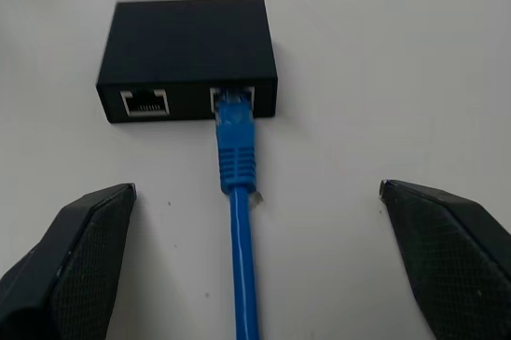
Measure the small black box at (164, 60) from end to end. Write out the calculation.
Physical span ≈ 5.2 cm
Endpoints: (102, 63), (273, 56)
Span in pixels = √((273 − 102)² + (63 − 56)²) = 171 px
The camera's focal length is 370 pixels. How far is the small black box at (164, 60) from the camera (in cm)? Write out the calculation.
Depth = focal length × physical span ÷ span in pixels = 370 × 5.2 ÷ 171 = 11.3 cm
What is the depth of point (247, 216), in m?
0.094
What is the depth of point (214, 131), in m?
0.117
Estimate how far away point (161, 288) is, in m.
0.089
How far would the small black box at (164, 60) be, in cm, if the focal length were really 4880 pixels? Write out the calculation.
Depth = focal length × physical span ÷ span in pixels = 4880 × 5.2 ÷ 171 = 148.4 cm
